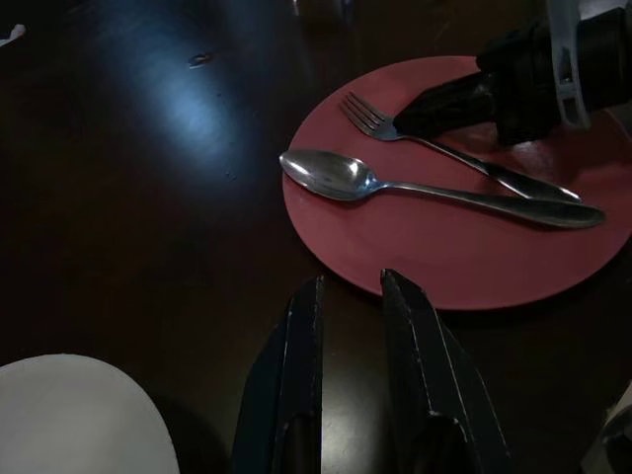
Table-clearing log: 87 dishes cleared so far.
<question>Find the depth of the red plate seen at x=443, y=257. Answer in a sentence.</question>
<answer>In this image, the depth of the red plate seen at x=443, y=257 is roughly 222 millimetres.</answer>
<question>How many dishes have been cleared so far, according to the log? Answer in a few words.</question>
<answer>87 dishes</answer>
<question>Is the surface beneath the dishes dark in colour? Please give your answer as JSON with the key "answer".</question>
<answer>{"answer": "yes"}</answer>
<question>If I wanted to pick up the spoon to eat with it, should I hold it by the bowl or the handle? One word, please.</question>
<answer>Handle</answer>
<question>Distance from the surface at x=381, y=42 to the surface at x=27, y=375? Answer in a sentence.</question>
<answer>The vector from the surface at x=27, y=375 to the surface at x=381, y=42 has a length of 357 millimetres.</answer>
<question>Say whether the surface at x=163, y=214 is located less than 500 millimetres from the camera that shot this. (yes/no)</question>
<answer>Yes</answer>
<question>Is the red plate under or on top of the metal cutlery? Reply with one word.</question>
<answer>Under</answer>
